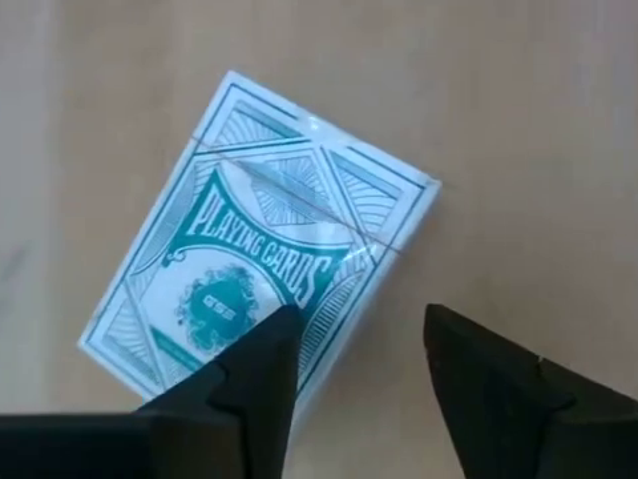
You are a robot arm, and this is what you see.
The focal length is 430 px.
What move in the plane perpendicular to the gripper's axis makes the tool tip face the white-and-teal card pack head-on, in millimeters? Left 18 mm, up 24 mm.
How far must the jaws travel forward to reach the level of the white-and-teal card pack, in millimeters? 14 mm.
